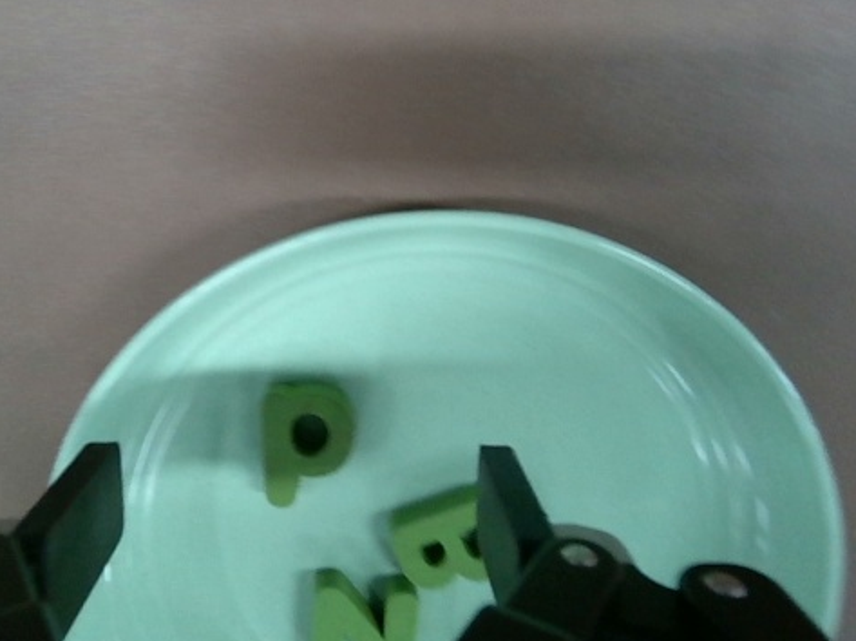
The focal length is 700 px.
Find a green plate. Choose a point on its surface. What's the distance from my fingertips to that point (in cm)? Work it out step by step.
Where the fingertips would meet: pixel (298, 492), depth ≈ 16.4 cm
Green plate: pixel (471, 328), depth ≈ 18.5 cm
Ahead = object depth − fingertip depth = 18.5 − 16.4 = 2.1 cm
Right of the fingertips ≈ 4.4 cm
Down from the fingertips ≈ -3.5 cm
Distance = √(ahead² + right² + down²) = √(2.1² + 4.4² + (-3.5)²) = 6.0 cm
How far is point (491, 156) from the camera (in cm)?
18.0
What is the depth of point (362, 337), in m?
0.19
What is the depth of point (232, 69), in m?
0.18
